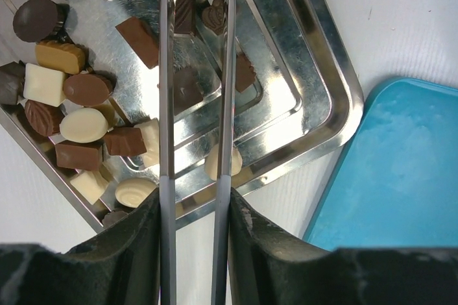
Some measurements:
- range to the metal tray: 9 in
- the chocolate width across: 1 in
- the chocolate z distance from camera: 9 in
